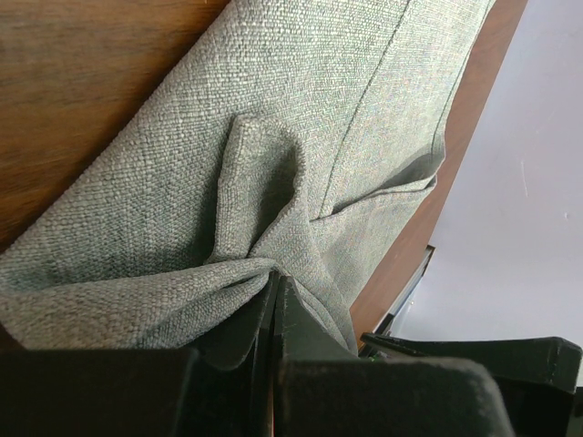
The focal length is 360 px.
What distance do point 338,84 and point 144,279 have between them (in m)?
0.096

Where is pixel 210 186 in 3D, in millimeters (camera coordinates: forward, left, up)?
(99, 24, 10)

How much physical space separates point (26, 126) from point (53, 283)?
33 millimetres

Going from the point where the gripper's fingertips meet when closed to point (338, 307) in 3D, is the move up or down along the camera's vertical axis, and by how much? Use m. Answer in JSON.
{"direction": "down", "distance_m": 0.026}

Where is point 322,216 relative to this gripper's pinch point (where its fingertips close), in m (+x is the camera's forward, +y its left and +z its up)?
(0.030, -0.020, 0.027)

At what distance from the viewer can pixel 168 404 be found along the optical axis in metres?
0.031

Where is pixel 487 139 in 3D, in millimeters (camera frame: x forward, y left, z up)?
(581, -314, 135)

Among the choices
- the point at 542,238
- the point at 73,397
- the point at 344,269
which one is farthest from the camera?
the point at 542,238

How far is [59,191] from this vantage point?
0.071 meters

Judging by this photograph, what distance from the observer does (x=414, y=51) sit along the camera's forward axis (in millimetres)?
180

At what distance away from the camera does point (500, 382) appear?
169mm

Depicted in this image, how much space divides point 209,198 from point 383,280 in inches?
13.86

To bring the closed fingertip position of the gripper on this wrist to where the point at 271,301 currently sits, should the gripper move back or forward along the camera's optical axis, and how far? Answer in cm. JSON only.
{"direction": "back", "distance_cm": 4.0}

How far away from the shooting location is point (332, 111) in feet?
0.452

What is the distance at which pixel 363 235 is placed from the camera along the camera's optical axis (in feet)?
0.767

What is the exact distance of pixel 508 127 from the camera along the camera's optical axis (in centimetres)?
55.5

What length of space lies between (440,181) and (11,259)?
0.466 meters

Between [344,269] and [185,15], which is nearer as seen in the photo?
[185,15]

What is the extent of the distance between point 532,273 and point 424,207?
330mm

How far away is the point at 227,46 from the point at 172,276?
58 millimetres

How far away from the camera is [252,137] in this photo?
9.7cm

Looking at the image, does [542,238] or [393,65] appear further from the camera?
[542,238]

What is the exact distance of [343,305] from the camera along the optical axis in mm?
217

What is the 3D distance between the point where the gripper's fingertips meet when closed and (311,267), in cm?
2.3

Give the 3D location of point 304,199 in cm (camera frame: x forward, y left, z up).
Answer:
(13.4, -0.3, 0.8)

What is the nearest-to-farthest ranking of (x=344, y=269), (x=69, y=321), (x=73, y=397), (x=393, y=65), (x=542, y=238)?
(x=73, y=397)
(x=69, y=321)
(x=393, y=65)
(x=344, y=269)
(x=542, y=238)
